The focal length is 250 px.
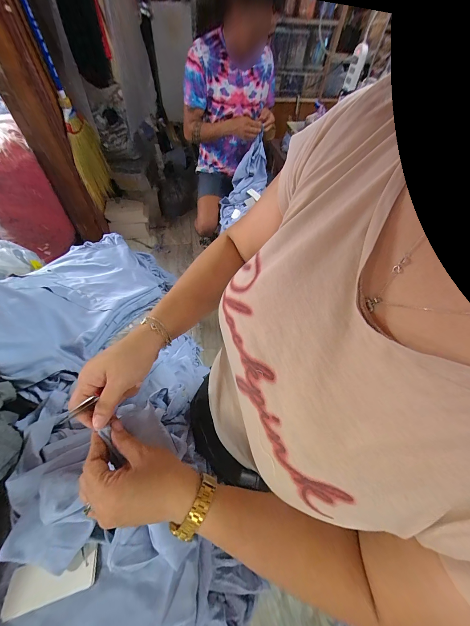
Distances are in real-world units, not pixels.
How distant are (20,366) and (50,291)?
0.823 feet

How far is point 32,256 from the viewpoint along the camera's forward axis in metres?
1.064

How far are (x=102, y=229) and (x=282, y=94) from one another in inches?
66.03

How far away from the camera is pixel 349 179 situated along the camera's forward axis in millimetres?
193

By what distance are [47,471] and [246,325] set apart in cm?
38.1

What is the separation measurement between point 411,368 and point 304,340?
74mm

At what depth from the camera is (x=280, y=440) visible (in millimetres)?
196

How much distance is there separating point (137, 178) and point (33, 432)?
1.875 metres

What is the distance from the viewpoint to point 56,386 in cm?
55.5

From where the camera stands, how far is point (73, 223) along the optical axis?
1.704 metres

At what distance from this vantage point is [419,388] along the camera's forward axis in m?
0.146

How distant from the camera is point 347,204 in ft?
0.630

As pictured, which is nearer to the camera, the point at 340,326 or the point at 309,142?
the point at 340,326

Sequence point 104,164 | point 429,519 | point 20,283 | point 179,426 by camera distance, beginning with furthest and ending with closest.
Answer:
point 104,164
point 20,283
point 179,426
point 429,519

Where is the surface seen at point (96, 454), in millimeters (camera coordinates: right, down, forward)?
(-134, 137, 239)

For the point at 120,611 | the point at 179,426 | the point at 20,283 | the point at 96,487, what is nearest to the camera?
the point at 96,487

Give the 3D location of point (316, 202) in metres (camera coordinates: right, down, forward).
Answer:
(0.069, -0.093, 0.209)

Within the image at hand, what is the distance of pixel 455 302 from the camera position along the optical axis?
0.467 ft

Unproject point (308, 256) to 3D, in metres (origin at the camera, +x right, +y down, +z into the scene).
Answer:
(0.061, -0.047, 0.207)

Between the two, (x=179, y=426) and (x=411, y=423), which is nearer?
(x=411, y=423)

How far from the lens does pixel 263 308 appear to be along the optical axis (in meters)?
0.230

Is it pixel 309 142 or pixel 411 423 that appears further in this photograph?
pixel 309 142

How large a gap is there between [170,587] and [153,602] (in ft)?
0.070
